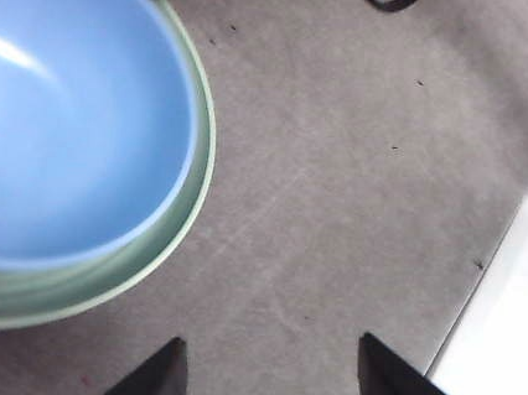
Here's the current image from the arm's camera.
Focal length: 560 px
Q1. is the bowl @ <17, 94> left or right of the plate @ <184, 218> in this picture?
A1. Left

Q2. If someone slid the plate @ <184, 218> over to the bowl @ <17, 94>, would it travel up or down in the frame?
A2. Up

